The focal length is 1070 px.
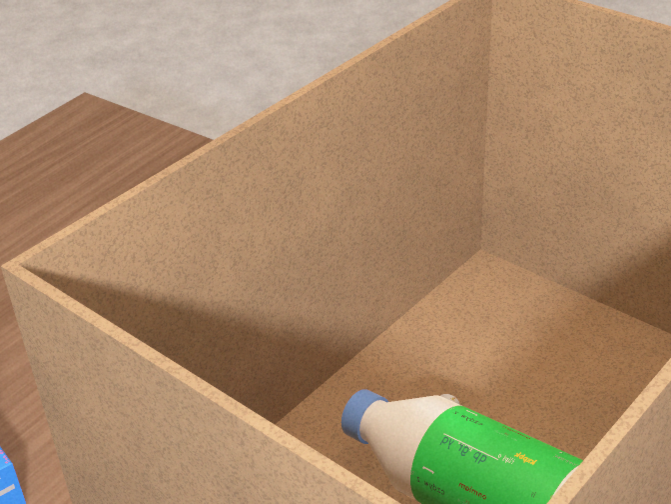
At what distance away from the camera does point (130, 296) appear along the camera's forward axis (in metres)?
0.530

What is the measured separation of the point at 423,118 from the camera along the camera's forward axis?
2.232 ft

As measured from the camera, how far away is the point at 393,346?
73.3 centimetres

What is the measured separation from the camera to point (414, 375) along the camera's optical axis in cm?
71.0

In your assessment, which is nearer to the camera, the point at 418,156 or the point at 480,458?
the point at 480,458

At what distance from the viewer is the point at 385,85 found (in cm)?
63.3

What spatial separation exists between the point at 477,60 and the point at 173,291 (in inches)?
10.88

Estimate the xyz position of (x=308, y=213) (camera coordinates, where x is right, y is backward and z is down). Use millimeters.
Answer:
(-16, -621, -22)

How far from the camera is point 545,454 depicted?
55.2 cm

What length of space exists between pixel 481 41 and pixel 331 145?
0.152 meters

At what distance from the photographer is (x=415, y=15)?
2613mm

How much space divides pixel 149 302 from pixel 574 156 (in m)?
0.317

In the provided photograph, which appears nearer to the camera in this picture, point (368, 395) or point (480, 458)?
point (480, 458)

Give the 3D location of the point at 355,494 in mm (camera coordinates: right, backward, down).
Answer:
(7, -359, 82)

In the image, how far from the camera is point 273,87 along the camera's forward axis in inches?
92.76

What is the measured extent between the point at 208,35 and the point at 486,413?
2037 millimetres

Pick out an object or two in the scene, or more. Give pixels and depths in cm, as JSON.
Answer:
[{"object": "bottle", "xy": [454, 452], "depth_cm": 56.8}]

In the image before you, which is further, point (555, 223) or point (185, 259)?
point (555, 223)
